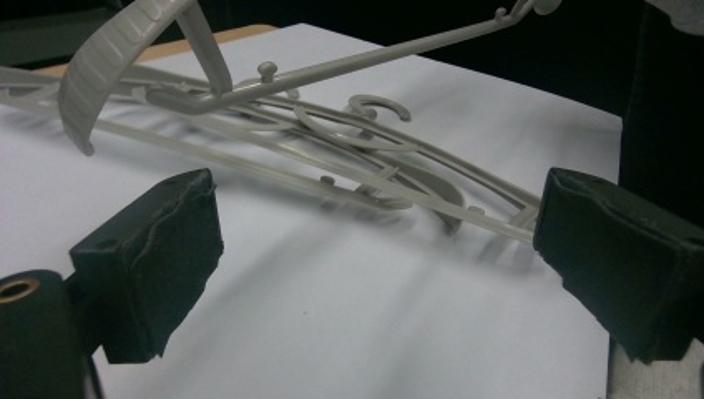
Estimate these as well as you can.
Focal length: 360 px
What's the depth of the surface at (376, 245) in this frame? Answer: 23 centimetres.
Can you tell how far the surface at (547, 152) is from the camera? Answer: 35 centimetres.
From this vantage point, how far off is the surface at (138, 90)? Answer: 32 centimetres.
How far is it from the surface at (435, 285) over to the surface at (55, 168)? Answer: 27 centimetres.
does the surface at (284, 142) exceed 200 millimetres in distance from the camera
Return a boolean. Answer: True
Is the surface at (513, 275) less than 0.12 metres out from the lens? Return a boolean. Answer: False
